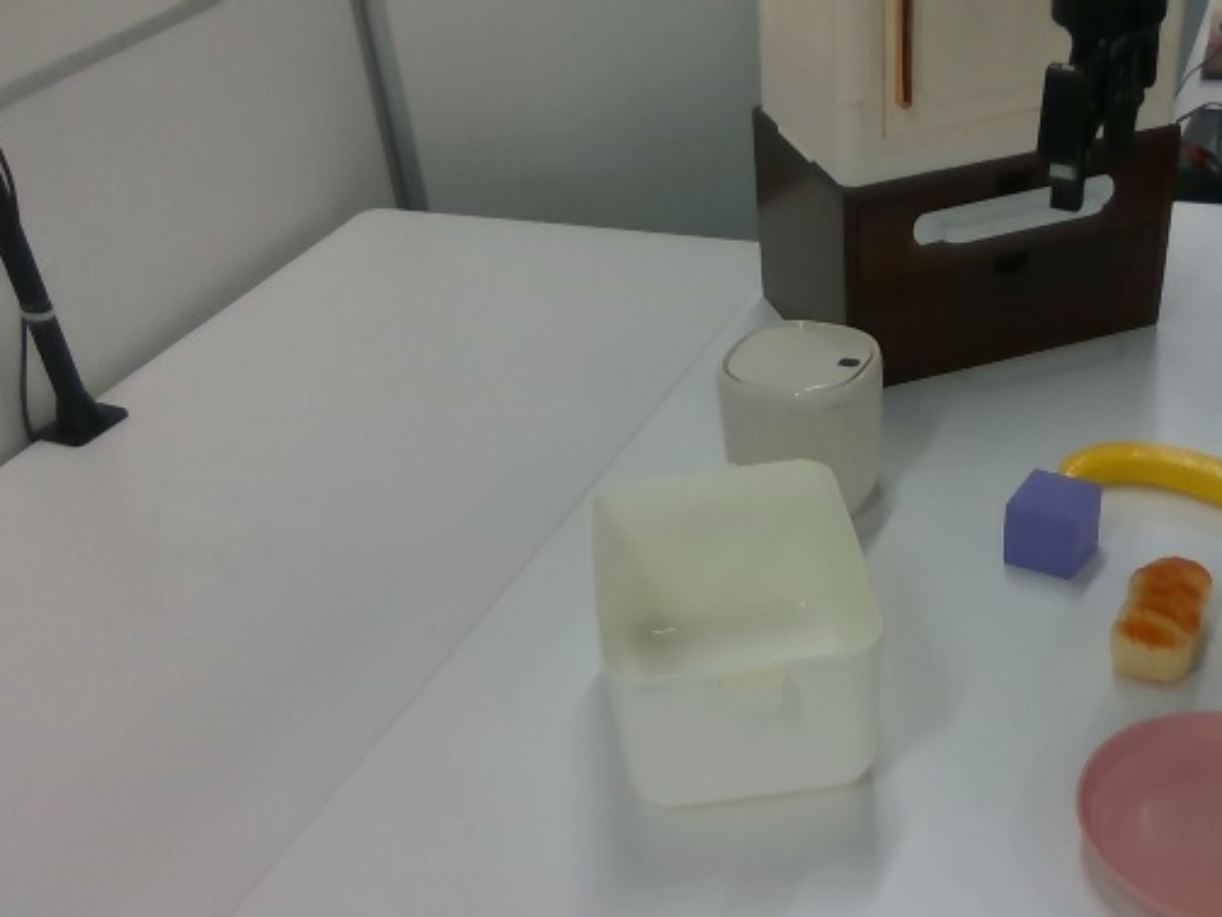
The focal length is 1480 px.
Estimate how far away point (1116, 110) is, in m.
1.059
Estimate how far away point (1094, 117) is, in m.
0.981
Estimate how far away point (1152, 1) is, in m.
0.942
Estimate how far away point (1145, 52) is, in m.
1.039
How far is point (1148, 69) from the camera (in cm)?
104.6
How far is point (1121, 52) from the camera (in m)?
0.990
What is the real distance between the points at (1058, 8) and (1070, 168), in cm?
10.1
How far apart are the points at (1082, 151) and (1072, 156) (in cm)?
1.7
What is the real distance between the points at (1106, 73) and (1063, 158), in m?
0.065
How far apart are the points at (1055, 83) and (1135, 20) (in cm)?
6.3
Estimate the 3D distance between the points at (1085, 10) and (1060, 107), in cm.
6.1
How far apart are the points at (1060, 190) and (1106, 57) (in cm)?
8.9
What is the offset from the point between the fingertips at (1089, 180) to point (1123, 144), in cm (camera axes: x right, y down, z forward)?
2.9, -3.1, 1.7
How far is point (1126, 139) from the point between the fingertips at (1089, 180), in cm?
4.7
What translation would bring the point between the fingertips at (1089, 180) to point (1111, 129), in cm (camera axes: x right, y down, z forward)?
1.9, -4.1, 1.6
